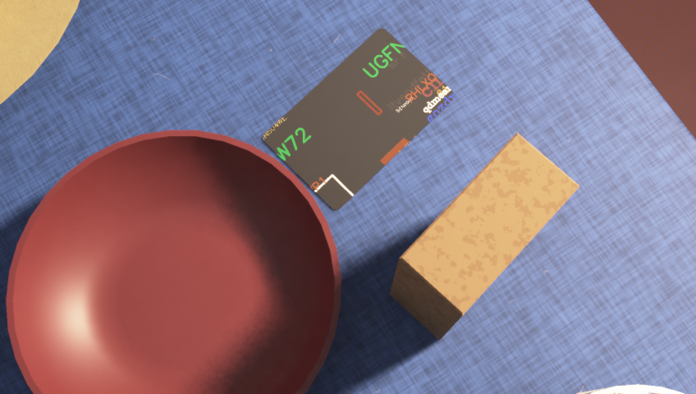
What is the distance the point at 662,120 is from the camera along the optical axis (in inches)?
18.21

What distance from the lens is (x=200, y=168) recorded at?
0.439 meters

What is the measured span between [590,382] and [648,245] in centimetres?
7.3

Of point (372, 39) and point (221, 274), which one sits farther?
point (372, 39)

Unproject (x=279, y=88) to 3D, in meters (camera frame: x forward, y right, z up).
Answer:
(0.468, -0.035, 0.055)

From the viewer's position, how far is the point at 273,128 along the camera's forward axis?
1.514ft

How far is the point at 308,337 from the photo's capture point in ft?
1.364

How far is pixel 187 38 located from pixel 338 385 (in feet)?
0.629

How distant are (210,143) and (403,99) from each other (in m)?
0.102

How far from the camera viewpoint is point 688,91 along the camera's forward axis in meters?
1.458

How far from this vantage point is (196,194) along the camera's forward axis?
44.5cm

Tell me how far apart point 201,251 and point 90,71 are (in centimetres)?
11.2

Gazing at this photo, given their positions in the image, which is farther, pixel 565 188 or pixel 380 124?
pixel 380 124

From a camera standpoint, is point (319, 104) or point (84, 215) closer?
point (84, 215)

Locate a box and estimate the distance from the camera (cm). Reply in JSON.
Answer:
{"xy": [479, 235], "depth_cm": 35.2}

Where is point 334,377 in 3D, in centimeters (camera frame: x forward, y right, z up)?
(43.1, -0.6, -8.5)

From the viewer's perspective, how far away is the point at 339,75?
0.468 metres

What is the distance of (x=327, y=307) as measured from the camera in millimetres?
411
